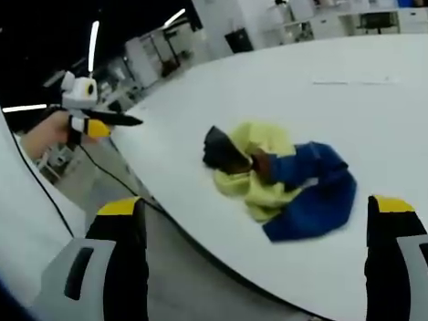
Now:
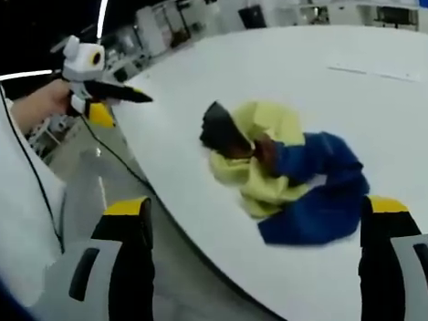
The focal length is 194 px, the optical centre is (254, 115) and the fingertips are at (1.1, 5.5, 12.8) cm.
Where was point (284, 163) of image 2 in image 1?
[279, 171]
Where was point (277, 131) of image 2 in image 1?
[270, 145]
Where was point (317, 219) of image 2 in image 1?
[312, 215]
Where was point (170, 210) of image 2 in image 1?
[179, 223]
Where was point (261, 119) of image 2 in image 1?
[255, 137]
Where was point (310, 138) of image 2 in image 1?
[300, 148]
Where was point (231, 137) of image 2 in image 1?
[230, 155]
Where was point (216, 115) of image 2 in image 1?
[215, 138]
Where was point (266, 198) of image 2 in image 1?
[266, 203]
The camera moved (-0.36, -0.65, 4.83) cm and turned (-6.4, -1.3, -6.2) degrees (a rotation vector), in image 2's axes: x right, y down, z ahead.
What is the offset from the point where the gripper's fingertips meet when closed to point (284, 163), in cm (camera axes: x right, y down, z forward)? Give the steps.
In image 1: (279, 171)
Lens distortion: small
Corrected for the turn = (279, 171) rotated by (6.4, 1.3, 6.2) degrees = (278, 151)
Disparity in y = 151 - 163 = -12 px
Pixels from centre = 151 - 115 = 36 px
Depth = (focal length · move down - pixels from centre · move ahead) / disparity = (194 · (-0.65) - 36 · 4.83) / (-12) = (-126.1 - 173.88) / (-12) = -299.98 / (-12) = 25.0 cm
Right of the camera ≈ 4.0 cm
Down from the camera ≈ 6.3 cm
Offset = (right, down, depth) - fingertips = (4.0, 6.3, 25.0) - (1.1, 5.5, 12.8) = (2.9, 0.8, 12.2) cm
Is that point where the fingertips would close? no
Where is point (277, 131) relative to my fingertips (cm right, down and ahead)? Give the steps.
In image 1: (270, 145)
Lens distortion: small
Corrected for the turn = (270, 145) rotated by (6.4, 1.3, 6.2) degrees = (272, 125)
Disparity in y = 125 - 131 = -6 px, too small to triangulate
Depth by eye ≈ 30.7 cm
Right of the camera = (x - centre x) · depth / focal length = (277 - 254) · 30.7 / 194 = 3.6 cm
Down from the camera = (y - centre y) · depth / focal length = (131 - 115) · 30.7 / 194 = 2.5 cm
Offset = (right, down, depth) - fingertips = (3.6, 2.5, 30.7) - (1.1, 5.5, 12.8) = (2.5, -3.0, 17.9) cm
Is that point where the fingertips would close? no
